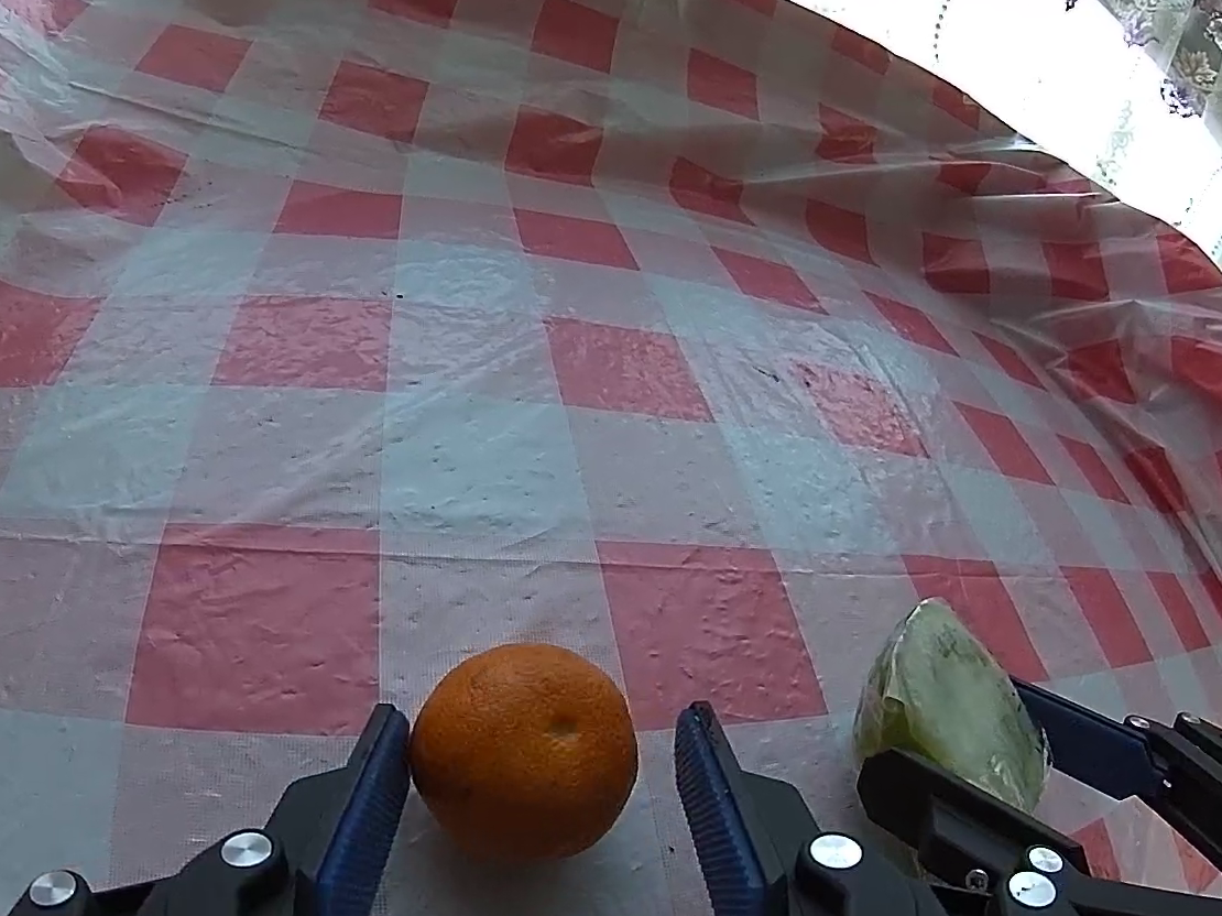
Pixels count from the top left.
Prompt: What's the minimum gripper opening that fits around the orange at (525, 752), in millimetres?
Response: The orange at (525, 752): about 40 mm.

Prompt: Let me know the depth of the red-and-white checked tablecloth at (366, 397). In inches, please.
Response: That's 7.8 in.

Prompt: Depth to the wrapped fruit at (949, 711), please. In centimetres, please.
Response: It's roughly 13.0 cm from the lens.

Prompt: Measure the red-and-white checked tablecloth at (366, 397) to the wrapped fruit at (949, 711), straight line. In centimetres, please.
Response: About 18.0 cm apart.

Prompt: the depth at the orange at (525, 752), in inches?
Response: Depth: 4.2 in.

